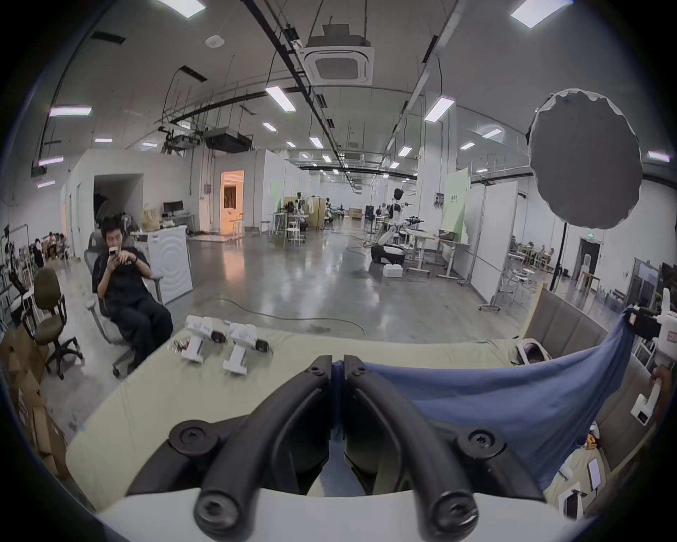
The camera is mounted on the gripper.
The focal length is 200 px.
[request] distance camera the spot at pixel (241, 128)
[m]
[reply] I'd say 5.084 metres.
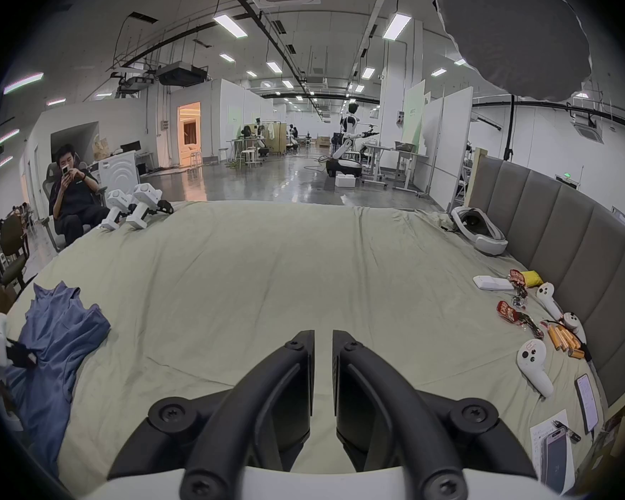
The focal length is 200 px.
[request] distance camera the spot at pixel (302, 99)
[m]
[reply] I'd say 5.605 metres.
